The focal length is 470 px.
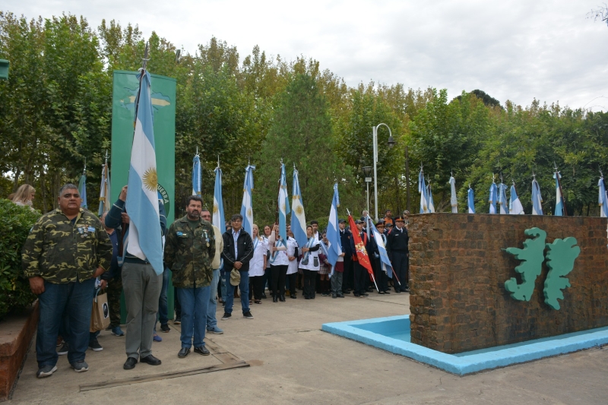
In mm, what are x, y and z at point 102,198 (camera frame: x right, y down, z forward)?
(-4890, -92, 11383)

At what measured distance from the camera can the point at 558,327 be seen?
7.79m

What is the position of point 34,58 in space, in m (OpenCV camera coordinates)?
(-11.16, -5.95, 19.39)

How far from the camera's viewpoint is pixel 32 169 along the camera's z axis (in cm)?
2455

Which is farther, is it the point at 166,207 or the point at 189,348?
the point at 166,207

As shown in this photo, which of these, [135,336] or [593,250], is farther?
[593,250]

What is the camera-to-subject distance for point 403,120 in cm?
4350

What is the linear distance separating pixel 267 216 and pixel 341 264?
462 inches

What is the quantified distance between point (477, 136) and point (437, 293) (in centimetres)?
2739

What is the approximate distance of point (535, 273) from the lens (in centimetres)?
728

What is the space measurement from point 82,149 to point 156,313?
15489 mm

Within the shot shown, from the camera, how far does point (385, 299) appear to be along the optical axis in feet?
40.9

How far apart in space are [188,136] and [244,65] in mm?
20039

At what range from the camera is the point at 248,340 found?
6945 mm

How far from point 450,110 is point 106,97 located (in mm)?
22628

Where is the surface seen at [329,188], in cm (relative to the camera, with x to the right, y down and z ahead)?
(132, -75, 2427)

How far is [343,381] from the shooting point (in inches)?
202

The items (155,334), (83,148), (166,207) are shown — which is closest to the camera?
(155,334)

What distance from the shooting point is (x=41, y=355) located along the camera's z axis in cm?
513

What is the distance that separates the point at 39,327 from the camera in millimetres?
5070

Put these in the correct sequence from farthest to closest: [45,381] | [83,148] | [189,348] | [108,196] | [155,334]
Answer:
1. [83,148]
2. [108,196]
3. [155,334]
4. [189,348]
5. [45,381]

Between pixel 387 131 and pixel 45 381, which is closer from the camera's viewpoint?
pixel 45 381

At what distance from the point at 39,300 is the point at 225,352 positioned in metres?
2.32
